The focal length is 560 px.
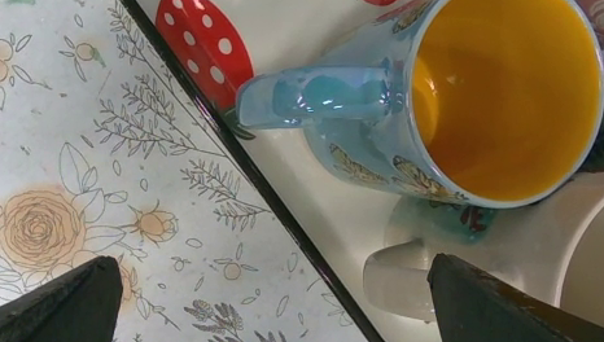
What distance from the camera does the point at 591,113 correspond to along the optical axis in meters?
0.218

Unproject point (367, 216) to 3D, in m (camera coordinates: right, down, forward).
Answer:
(0.036, 0.026, 0.314)

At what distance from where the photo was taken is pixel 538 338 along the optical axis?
3.50 inches

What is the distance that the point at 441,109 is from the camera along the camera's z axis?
311 mm

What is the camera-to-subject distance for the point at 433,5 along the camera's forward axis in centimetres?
19.3

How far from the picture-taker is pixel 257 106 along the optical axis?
0.712 ft

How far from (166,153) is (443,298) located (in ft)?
0.590

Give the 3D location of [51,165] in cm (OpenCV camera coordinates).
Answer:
(-12.1, -0.3, 26.3)

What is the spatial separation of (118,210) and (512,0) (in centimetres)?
19.8

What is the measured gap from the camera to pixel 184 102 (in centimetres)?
28.2

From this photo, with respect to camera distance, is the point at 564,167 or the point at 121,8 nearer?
the point at 564,167

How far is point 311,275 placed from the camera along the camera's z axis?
31.0 cm

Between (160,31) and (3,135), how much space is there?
0.088 m

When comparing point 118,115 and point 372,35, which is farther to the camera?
point 118,115

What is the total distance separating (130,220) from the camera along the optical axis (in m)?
0.277

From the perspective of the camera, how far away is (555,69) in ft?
0.762

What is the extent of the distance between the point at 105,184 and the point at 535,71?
20.3 centimetres

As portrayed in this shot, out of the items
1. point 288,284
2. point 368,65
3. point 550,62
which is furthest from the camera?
point 288,284

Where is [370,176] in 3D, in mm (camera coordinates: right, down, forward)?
(30, 3, 250)

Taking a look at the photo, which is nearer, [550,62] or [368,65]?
[368,65]

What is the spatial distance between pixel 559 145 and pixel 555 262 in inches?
2.21

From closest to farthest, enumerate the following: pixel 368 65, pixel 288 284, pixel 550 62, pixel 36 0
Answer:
pixel 368 65, pixel 550 62, pixel 36 0, pixel 288 284

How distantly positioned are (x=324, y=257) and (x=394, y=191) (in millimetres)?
74
